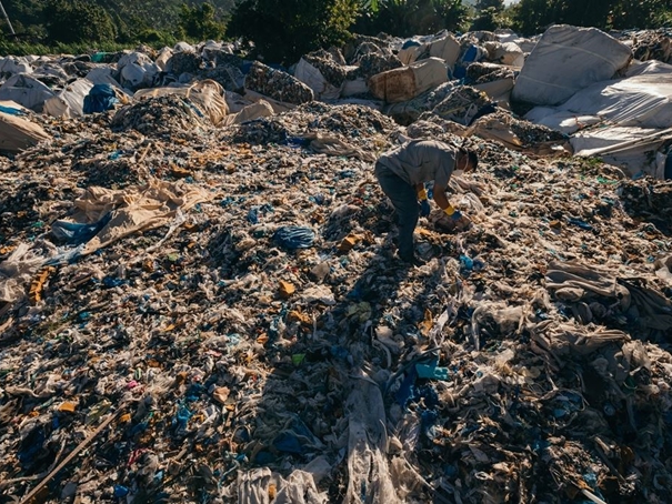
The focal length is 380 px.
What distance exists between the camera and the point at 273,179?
572 centimetres

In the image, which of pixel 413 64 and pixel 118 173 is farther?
pixel 413 64

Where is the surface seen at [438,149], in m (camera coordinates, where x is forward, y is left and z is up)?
(3.19, -0.87, 0.87)

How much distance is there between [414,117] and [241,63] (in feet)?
17.4

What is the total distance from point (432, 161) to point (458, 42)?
11.1m

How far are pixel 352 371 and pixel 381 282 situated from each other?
3.19ft

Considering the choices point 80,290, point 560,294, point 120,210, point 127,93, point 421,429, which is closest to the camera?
point 421,429

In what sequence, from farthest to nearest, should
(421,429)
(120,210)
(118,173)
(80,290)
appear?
1. (118,173)
2. (120,210)
3. (80,290)
4. (421,429)

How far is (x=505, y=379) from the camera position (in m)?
2.47

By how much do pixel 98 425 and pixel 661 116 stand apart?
7.93 metres

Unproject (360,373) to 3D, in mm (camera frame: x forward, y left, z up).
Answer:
(2755, -180, -883)

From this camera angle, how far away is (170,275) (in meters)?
4.02

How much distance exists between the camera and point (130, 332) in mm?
3309

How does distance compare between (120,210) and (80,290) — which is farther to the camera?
(120,210)

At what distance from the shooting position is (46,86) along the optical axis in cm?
901

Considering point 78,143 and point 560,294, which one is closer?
point 560,294

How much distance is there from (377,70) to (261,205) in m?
7.50

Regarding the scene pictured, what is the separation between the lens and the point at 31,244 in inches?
175

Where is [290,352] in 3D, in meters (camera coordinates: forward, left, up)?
(3.01, 0.36, -0.79)

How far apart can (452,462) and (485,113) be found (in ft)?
23.9

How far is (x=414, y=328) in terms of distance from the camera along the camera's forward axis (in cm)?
304

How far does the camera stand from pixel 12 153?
22.2 ft

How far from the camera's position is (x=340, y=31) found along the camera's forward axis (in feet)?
43.6
